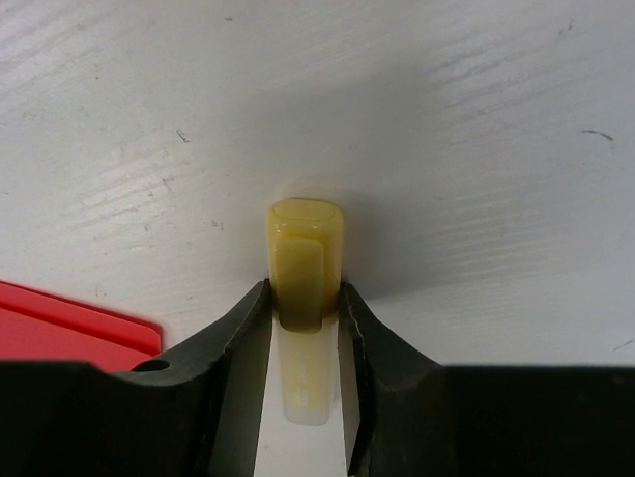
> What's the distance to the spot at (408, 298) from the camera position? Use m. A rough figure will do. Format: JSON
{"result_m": 0.14}
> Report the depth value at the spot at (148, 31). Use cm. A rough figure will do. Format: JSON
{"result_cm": 10}
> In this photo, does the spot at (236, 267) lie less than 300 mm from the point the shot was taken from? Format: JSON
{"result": true}
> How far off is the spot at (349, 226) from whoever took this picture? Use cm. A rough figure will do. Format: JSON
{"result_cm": 13}
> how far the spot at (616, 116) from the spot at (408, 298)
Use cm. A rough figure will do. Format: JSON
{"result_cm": 8}
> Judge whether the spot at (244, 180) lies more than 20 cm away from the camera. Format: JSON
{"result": false}
